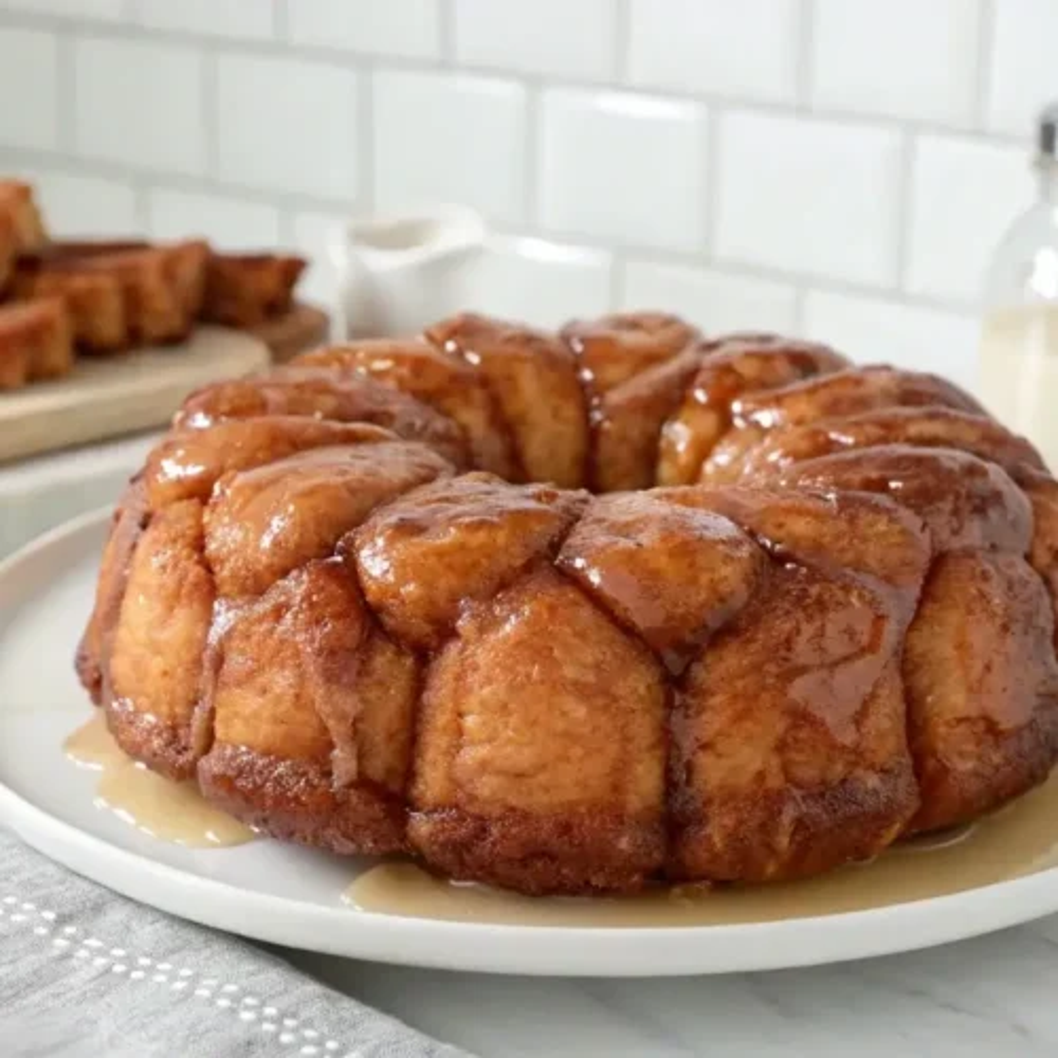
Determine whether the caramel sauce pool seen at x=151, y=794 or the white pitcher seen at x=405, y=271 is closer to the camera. The caramel sauce pool
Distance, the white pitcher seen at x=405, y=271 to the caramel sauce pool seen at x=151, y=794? Roughly 45.8cm
